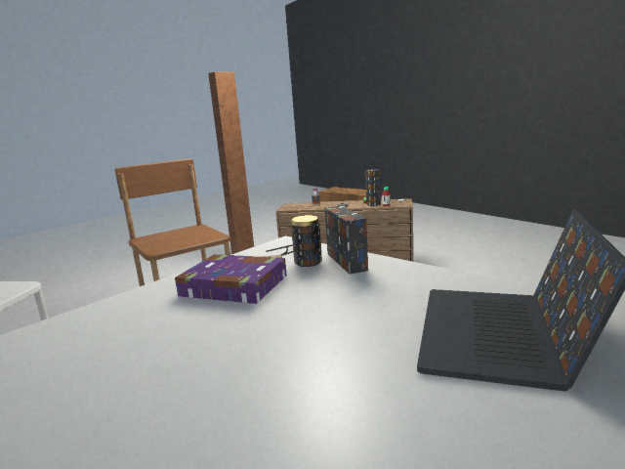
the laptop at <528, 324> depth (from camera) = 86.6 cm.
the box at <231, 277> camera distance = 111.9 cm.
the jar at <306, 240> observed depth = 129.0 cm.
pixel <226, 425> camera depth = 66.5 cm.
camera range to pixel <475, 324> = 88.1 cm.
